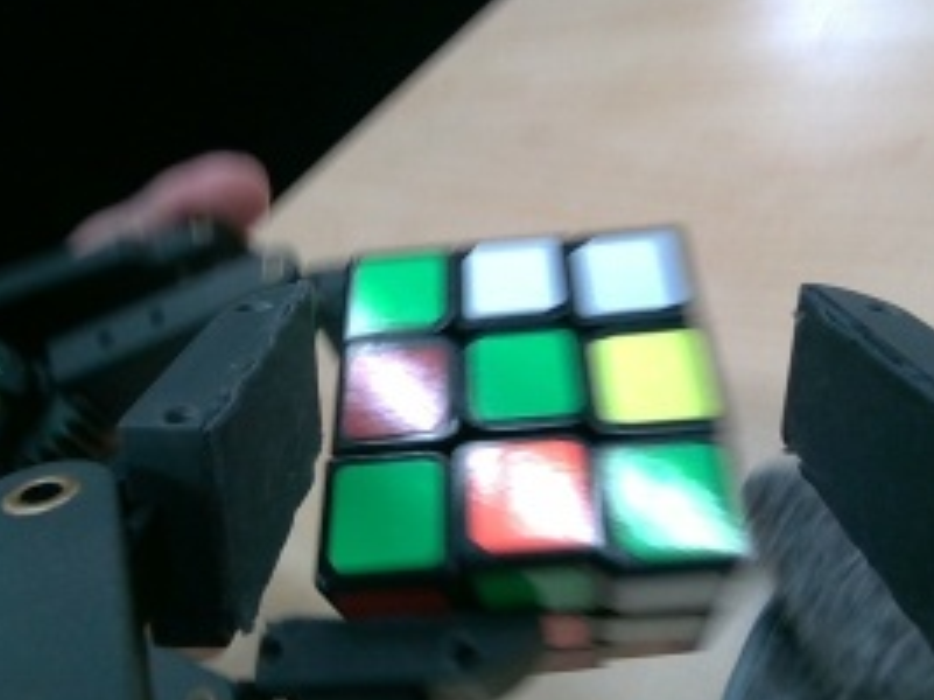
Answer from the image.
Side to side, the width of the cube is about 2.0 centimetres.
